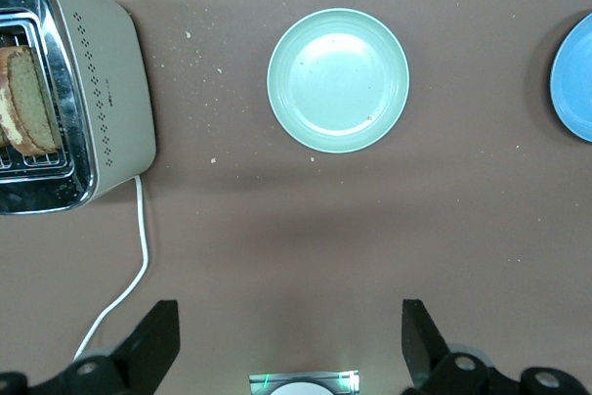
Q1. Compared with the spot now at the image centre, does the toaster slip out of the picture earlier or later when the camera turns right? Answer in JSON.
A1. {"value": "earlier"}

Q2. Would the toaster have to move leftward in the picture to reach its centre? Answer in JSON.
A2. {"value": "no"}

